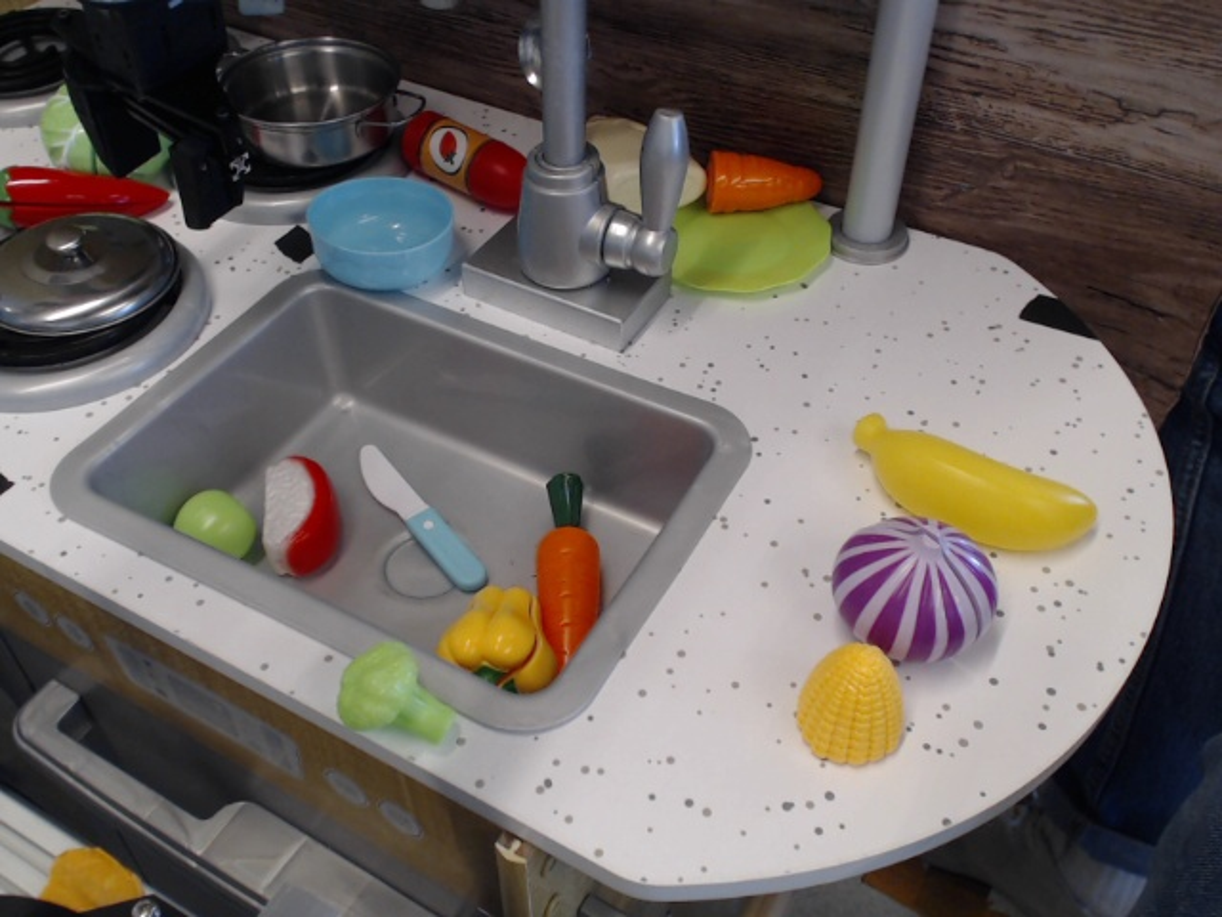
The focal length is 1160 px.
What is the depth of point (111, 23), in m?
0.44
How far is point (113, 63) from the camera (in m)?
0.46
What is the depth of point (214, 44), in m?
0.48
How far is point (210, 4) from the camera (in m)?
0.47
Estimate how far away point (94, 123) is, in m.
0.50
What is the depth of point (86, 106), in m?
0.49
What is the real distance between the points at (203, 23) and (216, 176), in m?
0.06
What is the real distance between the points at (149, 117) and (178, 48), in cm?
3.6
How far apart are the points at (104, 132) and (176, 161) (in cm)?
5.8
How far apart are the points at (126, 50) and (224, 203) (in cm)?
8.2
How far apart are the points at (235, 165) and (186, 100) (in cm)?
3.1
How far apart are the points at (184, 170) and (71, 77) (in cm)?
6.6
